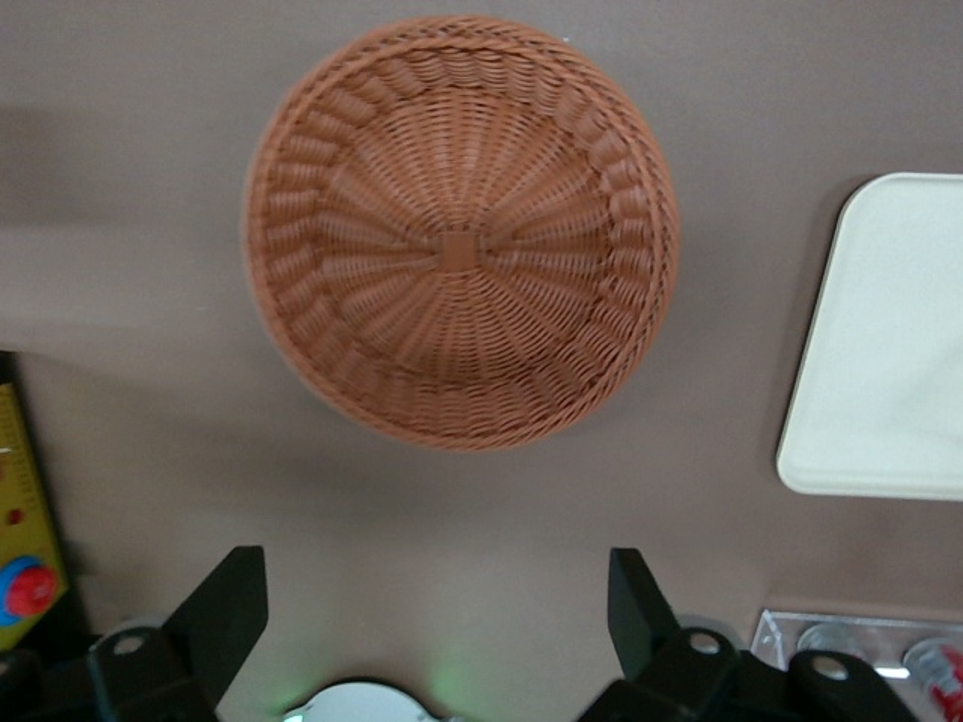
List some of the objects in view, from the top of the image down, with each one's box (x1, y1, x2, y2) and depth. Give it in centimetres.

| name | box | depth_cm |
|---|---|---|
| brown wicker basket | [247, 17, 679, 450] | 43.2 |
| white plastic tray | [778, 173, 963, 501] | 48.2 |
| yellow emergency stop box | [0, 382, 68, 650] | 52.2 |

